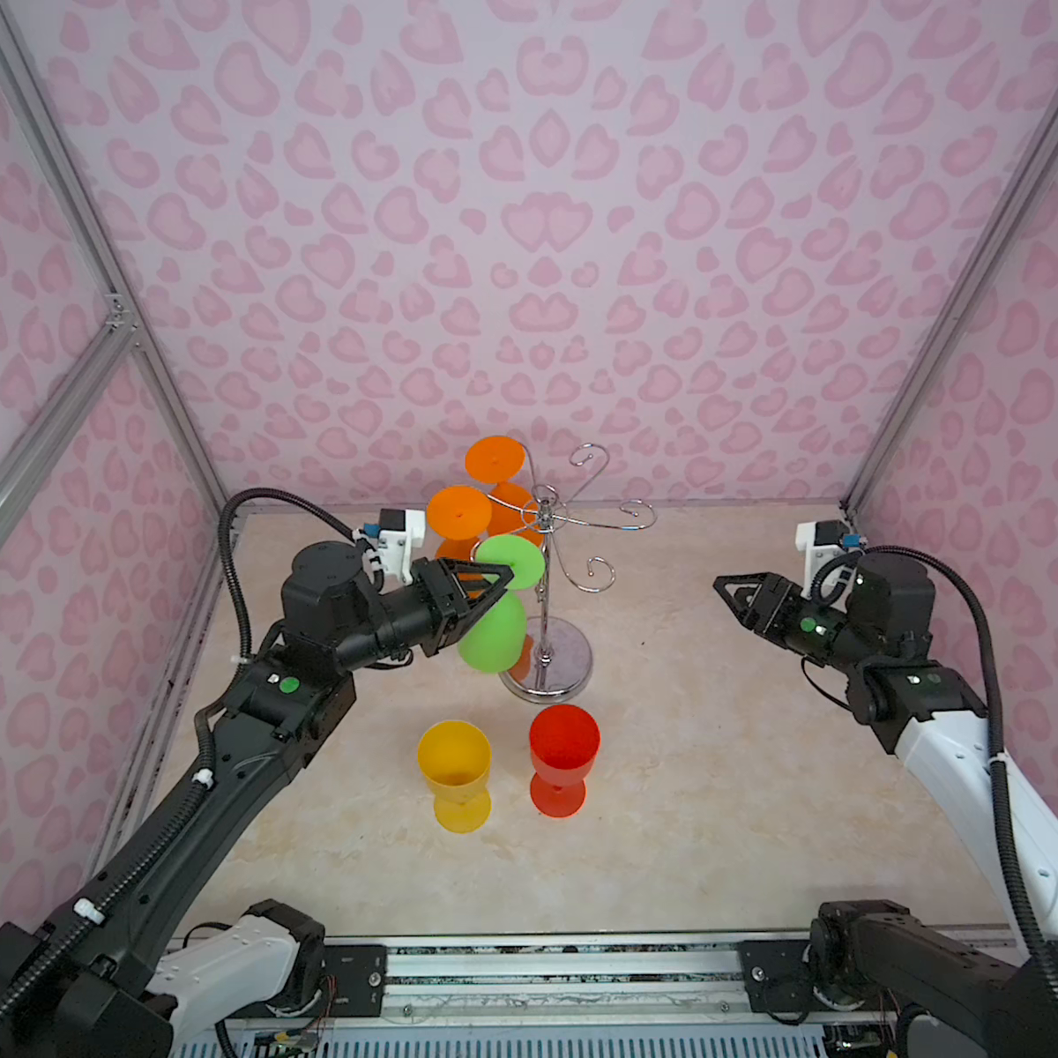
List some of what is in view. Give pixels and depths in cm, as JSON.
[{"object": "yellow plastic wine glass", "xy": [455, 760], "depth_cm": 79.6}, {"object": "red plastic wine glass", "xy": [563, 741], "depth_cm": 76.4}, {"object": "chrome wine glass rack", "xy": [549, 669], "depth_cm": 101.4}]
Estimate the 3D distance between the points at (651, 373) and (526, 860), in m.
0.75
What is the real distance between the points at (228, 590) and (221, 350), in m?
0.58
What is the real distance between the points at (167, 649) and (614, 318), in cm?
88.9
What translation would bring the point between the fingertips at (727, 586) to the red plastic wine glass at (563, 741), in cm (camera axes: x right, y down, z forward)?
-19.9, 17.9, -2.8
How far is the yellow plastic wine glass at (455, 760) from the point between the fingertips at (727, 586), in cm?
38.9
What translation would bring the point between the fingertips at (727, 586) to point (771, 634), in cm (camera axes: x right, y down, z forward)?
1.4, 4.7, -9.7
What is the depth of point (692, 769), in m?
0.91
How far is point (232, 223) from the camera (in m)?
0.88
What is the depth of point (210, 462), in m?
1.17
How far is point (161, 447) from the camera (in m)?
1.07
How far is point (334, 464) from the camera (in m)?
1.18
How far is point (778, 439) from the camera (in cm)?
115.6
